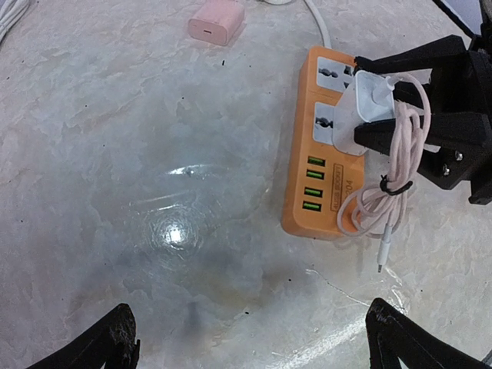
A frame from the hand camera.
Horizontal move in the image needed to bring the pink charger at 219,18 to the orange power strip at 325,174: right.
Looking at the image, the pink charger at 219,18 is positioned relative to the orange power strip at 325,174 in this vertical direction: up.
